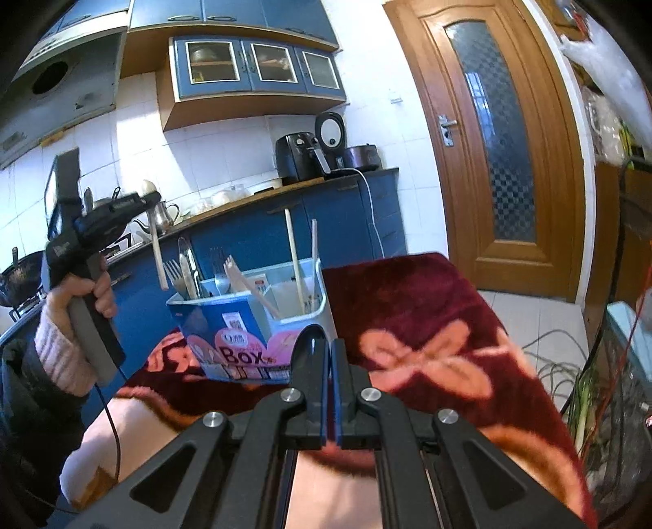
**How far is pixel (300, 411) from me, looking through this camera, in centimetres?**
7.5cm.

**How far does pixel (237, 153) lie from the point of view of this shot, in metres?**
1.193m.

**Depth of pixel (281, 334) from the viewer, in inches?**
9.3in.

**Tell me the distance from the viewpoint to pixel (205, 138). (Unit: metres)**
1.046m.

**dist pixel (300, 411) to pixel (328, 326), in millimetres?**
181mm.

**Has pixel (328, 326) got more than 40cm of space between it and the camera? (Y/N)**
N.

